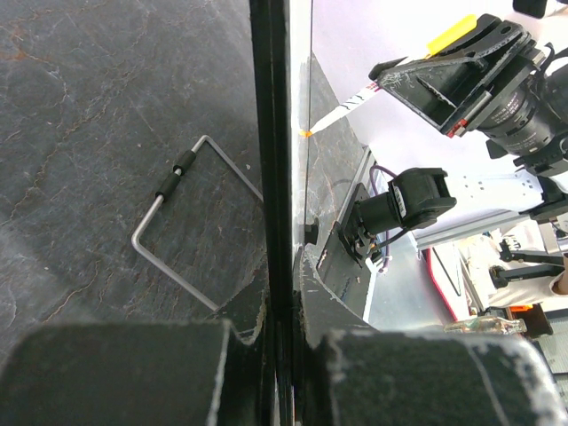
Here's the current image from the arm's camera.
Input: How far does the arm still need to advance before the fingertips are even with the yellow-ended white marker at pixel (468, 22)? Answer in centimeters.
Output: 22.9 cm
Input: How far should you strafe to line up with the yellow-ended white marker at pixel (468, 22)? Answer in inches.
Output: Right by 6.1 in
